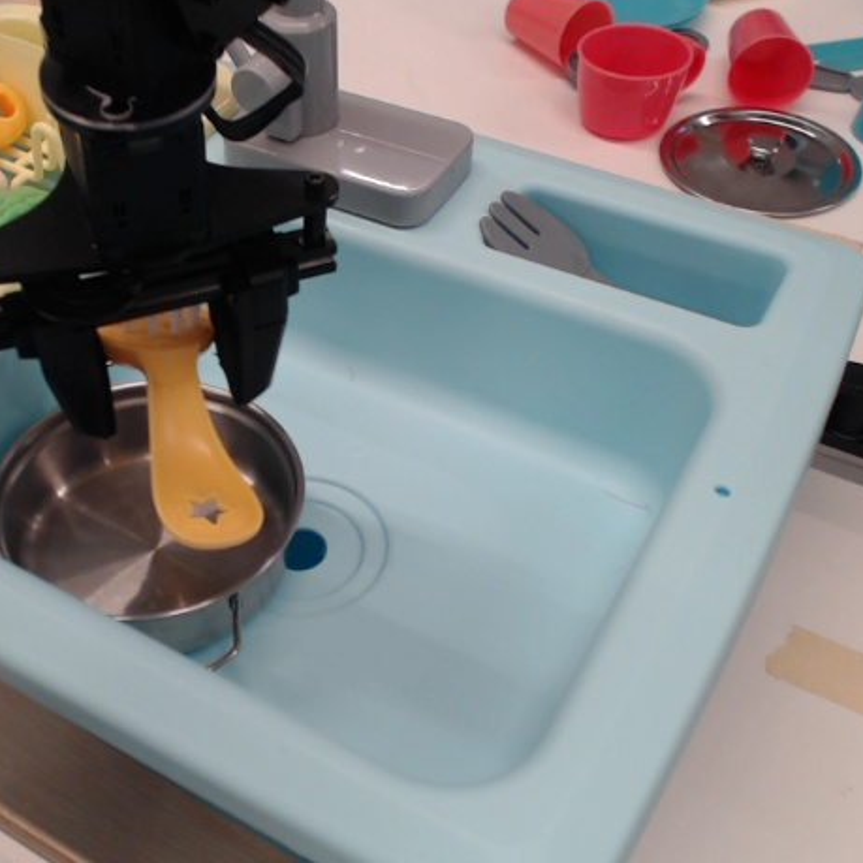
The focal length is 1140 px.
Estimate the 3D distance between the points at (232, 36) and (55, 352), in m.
0.094
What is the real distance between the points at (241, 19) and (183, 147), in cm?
3.2
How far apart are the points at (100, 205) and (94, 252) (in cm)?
1.8
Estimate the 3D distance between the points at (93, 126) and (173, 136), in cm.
2.2
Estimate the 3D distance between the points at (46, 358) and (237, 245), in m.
0.060
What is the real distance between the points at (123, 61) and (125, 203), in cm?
3.9
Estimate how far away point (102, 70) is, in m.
0.246
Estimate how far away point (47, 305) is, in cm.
29.2
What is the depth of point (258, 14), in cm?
25.3
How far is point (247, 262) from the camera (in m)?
0.305
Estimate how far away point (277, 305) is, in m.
0.309
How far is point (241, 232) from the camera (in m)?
0.291
